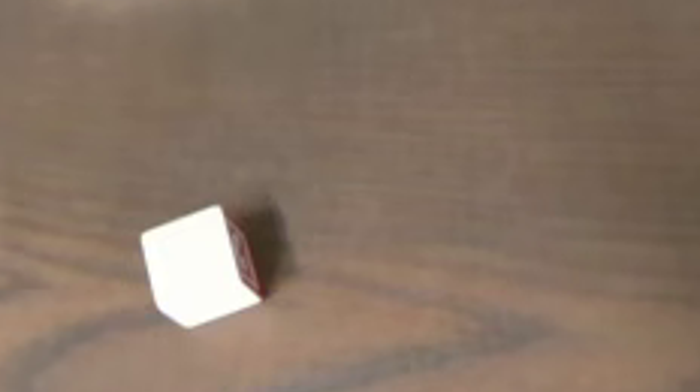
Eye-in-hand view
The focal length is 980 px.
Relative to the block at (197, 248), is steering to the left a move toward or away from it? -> Toward.
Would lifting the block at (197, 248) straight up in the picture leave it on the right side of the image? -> No.
